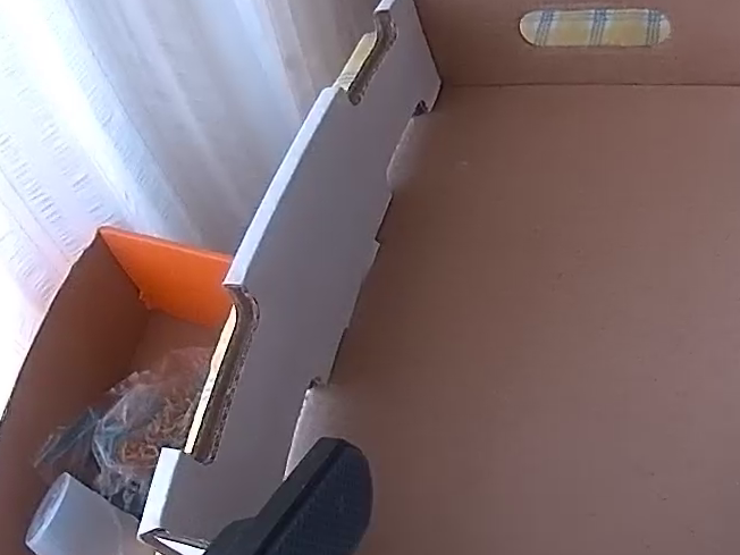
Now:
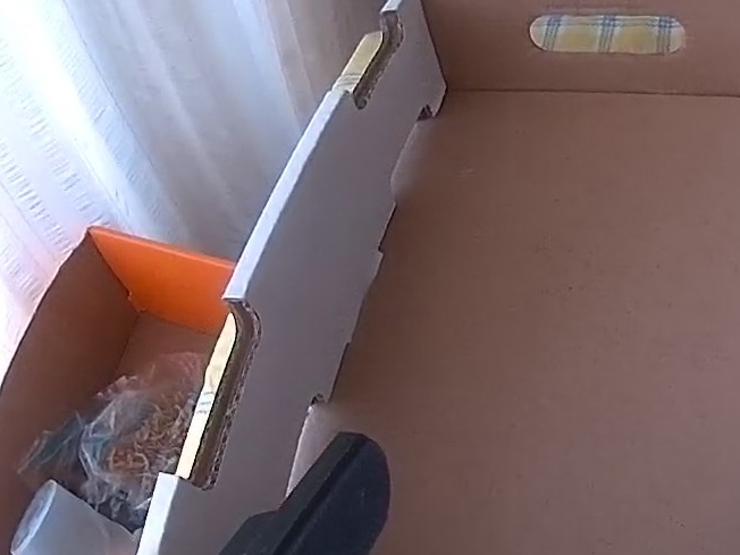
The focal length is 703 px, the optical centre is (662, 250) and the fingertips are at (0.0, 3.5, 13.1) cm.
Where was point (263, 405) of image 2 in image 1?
[263, 387]
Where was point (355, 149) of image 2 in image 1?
[351, 143]
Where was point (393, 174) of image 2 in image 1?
[388, 167]
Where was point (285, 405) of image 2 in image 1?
[284, 388]
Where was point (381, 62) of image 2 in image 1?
[376, 61]
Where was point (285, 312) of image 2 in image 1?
[284, 299]
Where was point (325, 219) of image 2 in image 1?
[322, 211]
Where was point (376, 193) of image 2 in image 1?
[372, 186]
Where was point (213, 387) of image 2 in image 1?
[215, 370]
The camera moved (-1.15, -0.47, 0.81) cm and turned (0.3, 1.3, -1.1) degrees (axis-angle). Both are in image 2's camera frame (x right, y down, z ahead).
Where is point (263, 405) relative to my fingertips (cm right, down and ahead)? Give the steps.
Match in image 1: (263, 387)
Lens distortion: too large to triangulate
Depth by eye ≈ 17.5 cm
Right of the camera ≈ -11.5 cm
Down from the camera ≈ 4.5 cm
From the fingertips = (right, down, depth) − fingertips = (-11.5, 4.5, 17.5) − (0.0, 3.5, 13.1) = (-11.5, 1.0, 4.4) cm
Between the fingers? no
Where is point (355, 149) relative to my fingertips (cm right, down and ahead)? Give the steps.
Match in image 1: (351, 143)
Lens distortion: too large to triangulate
Depth by eye ≈ 23.5 cm
Right of the camera ≈ -11.1 cm
Down from the camera ≈ -3.7 cm
From the fingertips = (right, down, depth) − fingertips = (-11.1, -3.7, 23.5) − (0.0, 3.5, 13.1) = (-11.1, -7.2, 10.4) cm
Between the fingers? no
